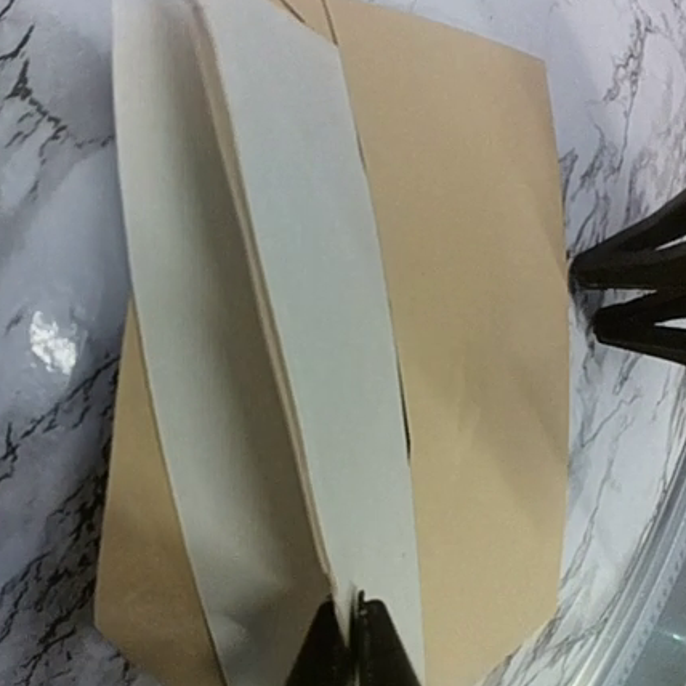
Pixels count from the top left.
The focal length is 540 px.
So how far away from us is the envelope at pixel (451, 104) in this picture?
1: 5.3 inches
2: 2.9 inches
1
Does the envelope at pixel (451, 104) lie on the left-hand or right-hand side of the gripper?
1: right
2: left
1
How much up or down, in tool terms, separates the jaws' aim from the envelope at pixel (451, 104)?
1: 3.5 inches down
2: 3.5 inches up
2
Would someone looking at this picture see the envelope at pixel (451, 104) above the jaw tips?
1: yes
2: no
1
